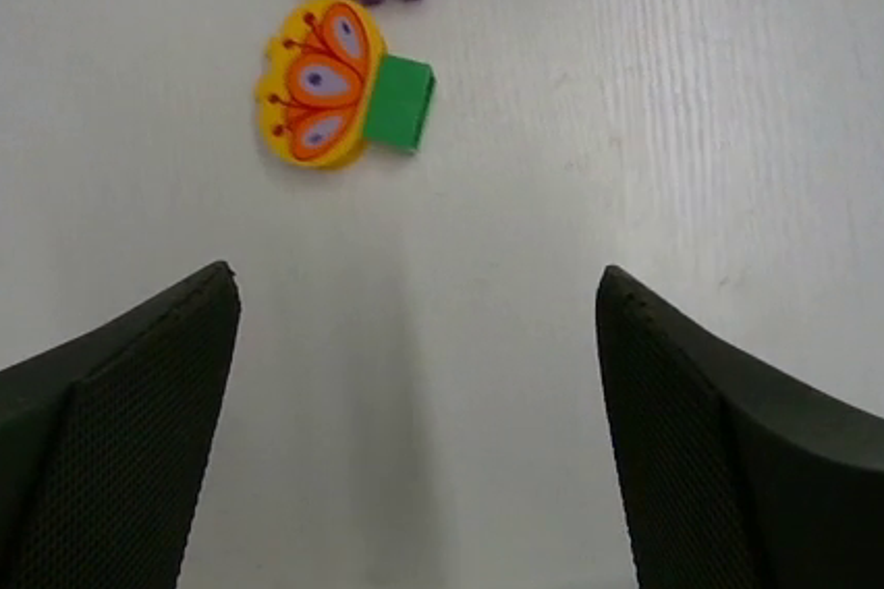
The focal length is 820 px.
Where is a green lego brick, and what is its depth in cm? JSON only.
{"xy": [401, 90], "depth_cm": 29.5}
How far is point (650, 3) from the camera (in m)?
0.324
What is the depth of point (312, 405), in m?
0.323
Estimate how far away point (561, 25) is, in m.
0.325
